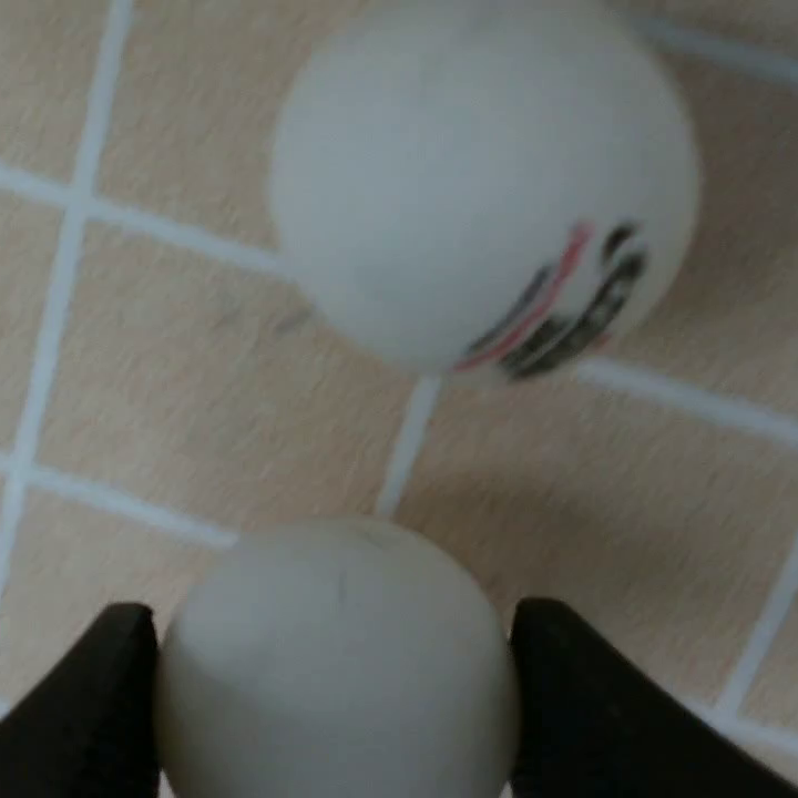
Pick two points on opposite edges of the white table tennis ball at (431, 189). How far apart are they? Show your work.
Real span ≈ 3.8 cm
Opposite edges: (268, 189), (698, 189)
Span in the image = 698 - 268 = 430 px
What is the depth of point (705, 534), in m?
0.12
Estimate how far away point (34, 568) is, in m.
0.14
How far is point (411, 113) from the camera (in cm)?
8.1
